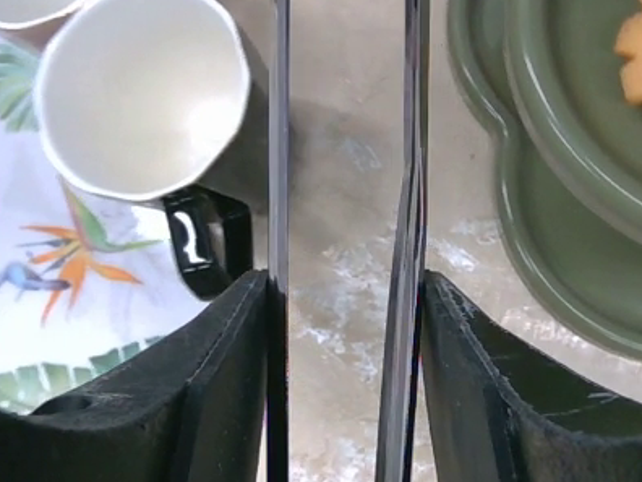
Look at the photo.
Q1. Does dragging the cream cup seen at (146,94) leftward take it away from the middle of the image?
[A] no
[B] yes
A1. B

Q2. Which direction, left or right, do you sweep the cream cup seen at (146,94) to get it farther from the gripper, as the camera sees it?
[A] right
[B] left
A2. B

